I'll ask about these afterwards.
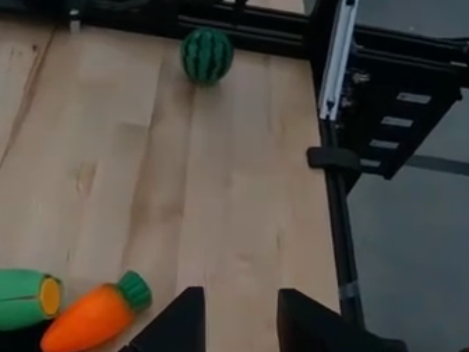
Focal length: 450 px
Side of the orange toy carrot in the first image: left.
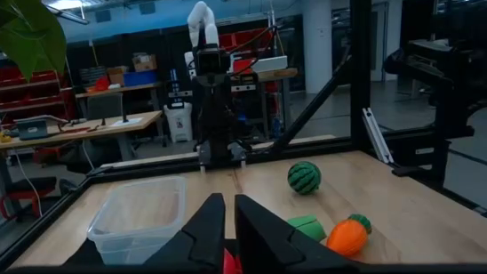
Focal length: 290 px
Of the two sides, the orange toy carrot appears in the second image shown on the right.
